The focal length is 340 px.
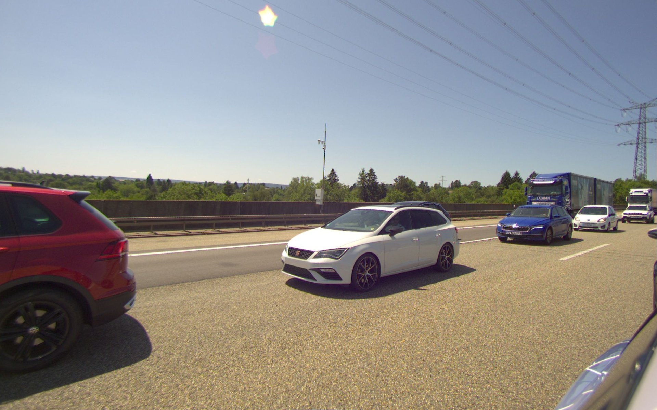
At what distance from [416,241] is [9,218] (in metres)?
5.89

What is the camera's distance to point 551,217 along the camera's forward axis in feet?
42.2

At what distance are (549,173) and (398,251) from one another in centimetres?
2682

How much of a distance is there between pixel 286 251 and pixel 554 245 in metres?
10.6

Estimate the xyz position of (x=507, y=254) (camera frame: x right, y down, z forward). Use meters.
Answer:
(5.29, 1.48, 9.81)

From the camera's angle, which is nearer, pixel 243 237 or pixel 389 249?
pixel 389 249

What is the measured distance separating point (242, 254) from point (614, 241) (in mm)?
14498

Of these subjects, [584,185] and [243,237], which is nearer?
[243,237]

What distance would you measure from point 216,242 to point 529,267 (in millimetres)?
9451

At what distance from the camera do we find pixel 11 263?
2.85 meters

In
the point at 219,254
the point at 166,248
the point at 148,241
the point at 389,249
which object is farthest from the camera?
the point at 148,241

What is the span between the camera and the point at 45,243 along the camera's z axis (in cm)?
304

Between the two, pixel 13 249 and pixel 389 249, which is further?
pixel 389 249

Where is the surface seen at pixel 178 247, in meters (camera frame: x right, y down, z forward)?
(-4.59, 1.40, 10.74)

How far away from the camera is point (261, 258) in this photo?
873 cm

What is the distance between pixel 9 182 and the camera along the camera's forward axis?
311 centimetres

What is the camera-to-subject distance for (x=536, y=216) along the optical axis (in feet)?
42.8

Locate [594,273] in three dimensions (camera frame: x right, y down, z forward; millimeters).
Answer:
(5812, 1492, 7288)

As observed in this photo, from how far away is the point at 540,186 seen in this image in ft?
90.5

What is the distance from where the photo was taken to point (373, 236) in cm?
592

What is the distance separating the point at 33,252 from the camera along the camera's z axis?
117 inches

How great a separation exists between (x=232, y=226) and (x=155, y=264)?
9.48 metres

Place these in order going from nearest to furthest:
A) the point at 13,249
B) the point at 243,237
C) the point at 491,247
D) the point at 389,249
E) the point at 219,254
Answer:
the point at 13,249 < the point at 389,249 < the point at 219,254 < the point at 491,247 < the point at 243,237
